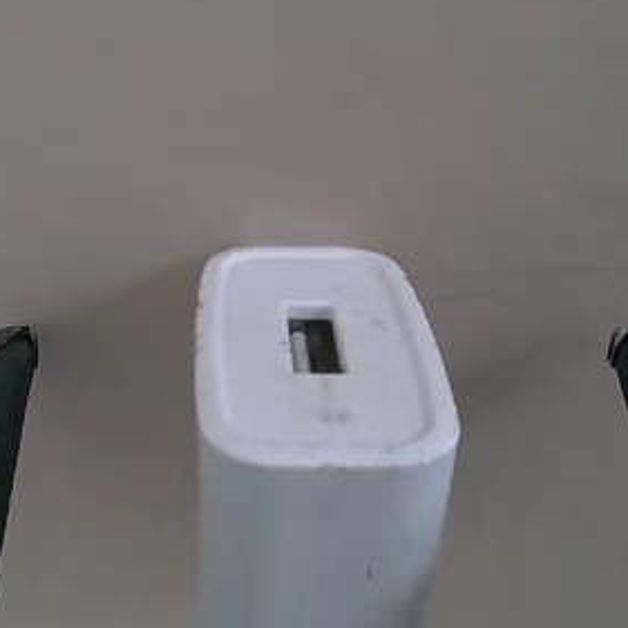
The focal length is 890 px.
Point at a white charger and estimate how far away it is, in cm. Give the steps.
Location: (325, 506)
Opposite edges: (200, 519), (443, 519)
Size in pixels = 443 − 200 = 243 px
Physical size ≈ 2.3 cm
Distance from the camera = focal length × physical size ÷ size in pixels = 890 × 2.3 ÷ 243 = 8.4 cm
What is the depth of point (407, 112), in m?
0.10
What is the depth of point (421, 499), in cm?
8.0
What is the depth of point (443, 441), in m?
0.08
